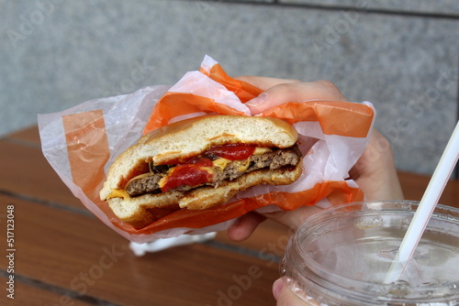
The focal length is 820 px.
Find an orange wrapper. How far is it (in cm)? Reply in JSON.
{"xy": [198, 97], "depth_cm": 40.7}
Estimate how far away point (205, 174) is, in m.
0.393
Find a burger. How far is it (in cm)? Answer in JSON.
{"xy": [199, 166], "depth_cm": 39.4}
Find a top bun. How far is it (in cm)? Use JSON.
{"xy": [197, 142], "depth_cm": 39.4}
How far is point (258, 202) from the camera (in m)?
0.415
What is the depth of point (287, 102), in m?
0.407
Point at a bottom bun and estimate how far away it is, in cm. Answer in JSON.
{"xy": [195, 197], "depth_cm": 39.3}
